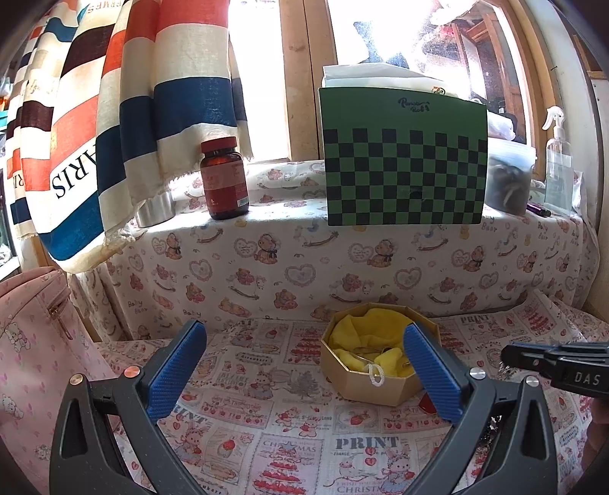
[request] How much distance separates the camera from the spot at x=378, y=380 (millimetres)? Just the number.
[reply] 161
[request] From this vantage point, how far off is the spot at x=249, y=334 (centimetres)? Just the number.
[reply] 28.8
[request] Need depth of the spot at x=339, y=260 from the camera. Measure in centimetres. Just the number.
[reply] 26.6
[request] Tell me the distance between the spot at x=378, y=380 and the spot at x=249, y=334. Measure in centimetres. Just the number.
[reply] 18.3
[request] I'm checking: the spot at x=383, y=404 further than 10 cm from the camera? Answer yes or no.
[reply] Yes
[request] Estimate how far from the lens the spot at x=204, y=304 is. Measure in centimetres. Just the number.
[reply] 31.2
